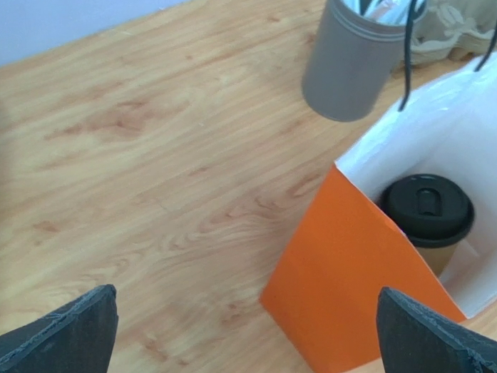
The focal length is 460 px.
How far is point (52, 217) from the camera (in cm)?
51.3
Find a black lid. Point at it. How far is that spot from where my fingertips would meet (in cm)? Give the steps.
Where the fingertips would meet: at (245, 301), depth ≈ 14.9 cm
Black lid: at (427, 205), depth ≈ 43.4 cm
Forward = object depth − fingertip depth = 43.4 − 14.9 = 28.5 cm
Right of the fingertips ≈ 16.9 cm
Down from the fingertips ≈ -5.4 cm
Straight-line distance = √(forward² + right² + down²) = √(28.5² + 16.9² + (-5.4)²) = 33.6 cm
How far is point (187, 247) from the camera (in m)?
0.52
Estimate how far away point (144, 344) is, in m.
0.47
